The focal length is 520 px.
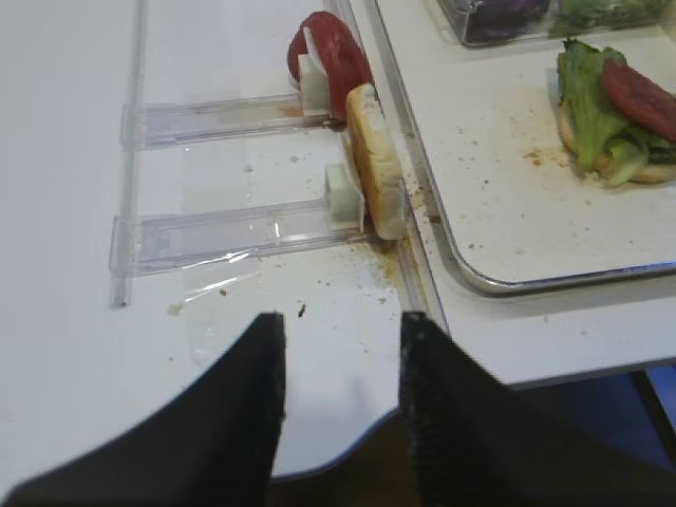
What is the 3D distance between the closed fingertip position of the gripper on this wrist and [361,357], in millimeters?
169

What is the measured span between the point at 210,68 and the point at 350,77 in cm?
13.5

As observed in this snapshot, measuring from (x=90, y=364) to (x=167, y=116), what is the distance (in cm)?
18.7

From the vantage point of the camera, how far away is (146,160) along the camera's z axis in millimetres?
361

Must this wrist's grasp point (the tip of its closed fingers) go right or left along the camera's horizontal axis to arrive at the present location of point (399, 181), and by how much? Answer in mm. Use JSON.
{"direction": "right", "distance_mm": 29}

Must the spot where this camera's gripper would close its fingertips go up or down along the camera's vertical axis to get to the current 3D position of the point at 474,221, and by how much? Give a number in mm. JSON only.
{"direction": "up", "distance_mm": 33}

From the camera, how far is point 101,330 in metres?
0.291

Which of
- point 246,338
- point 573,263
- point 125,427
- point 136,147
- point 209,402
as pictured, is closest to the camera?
point 209,402

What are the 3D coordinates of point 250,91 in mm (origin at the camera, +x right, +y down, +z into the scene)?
(-68, -106, 399)

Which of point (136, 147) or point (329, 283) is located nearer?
point (329, 283)

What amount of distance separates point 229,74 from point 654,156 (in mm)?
308

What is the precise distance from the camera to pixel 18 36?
1.427 ft

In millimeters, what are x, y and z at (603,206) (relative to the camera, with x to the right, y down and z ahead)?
(171, -15, 338)

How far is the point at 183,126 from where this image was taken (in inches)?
14.89

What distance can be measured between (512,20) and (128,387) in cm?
38.6

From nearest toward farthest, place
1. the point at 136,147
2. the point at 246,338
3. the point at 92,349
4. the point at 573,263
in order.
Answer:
the point at 246,338
the point at 92,349
the point at 573,263
the point at 136,147

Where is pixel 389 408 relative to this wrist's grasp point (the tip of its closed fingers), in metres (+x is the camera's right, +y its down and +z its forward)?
(0.025, 0.065, 0.148)

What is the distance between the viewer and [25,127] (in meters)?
0.377

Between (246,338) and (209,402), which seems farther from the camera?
(246,338)

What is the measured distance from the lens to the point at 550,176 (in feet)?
1.152

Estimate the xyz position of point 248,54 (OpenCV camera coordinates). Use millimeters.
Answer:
(-74, -142, 423)

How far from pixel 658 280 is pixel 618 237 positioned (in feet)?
0.110

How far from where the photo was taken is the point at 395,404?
0.887 ft

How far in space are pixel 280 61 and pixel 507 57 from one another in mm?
183

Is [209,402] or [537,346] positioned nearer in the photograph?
[209,402]

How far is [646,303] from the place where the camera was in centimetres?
30.4

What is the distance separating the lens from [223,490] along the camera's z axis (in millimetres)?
62
